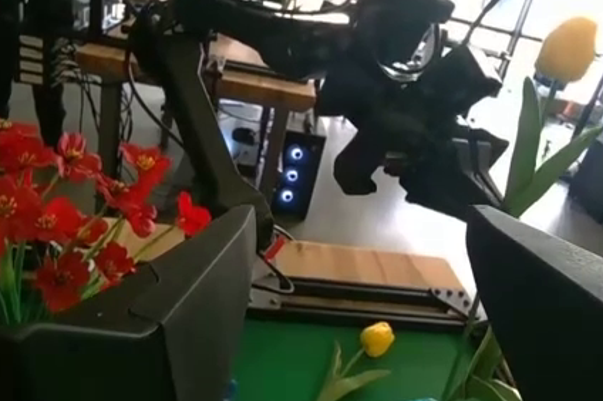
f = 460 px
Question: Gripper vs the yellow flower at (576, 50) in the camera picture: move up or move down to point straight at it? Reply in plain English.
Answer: Up, in the image.

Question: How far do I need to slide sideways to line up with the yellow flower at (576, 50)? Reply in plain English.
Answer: It comes to 14.8 centimeters to the right.

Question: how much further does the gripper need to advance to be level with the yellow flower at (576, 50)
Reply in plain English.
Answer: The yellow flower at (576, 50) is 20.2 centimeters ahead.

